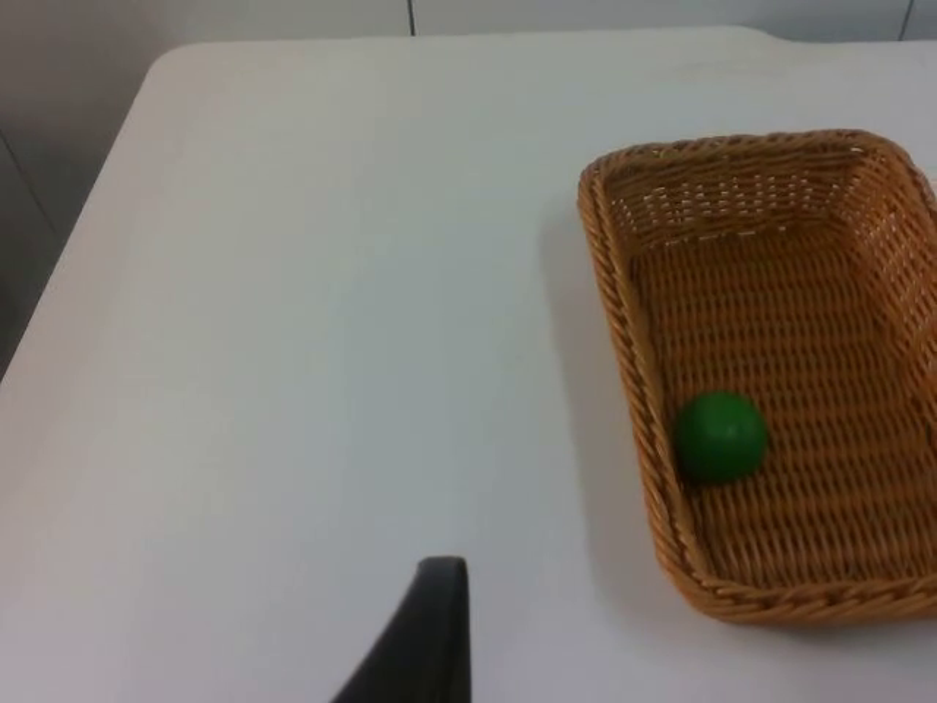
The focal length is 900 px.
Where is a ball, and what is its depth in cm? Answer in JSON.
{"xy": [718, 434], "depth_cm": 43.4}
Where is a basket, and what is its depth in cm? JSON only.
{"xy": [615, 308], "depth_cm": 47.3}
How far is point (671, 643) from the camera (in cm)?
41.1
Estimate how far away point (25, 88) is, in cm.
84.8
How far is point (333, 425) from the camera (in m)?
0.504
